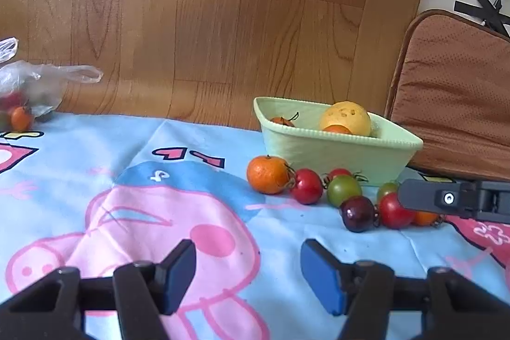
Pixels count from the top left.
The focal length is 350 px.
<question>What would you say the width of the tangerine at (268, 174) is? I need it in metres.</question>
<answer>Roughly 0.037 metres</answer>
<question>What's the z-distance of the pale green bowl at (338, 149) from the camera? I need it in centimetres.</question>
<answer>Roughly 30.9 centimetres</answer>
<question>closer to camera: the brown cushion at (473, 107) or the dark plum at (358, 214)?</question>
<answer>The dark plum</answer>
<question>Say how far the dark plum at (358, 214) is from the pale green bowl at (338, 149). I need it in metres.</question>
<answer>Roughly 0.080 metres</answer>
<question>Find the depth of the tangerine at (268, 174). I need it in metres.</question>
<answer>Roughly 0.285 metres</answer>
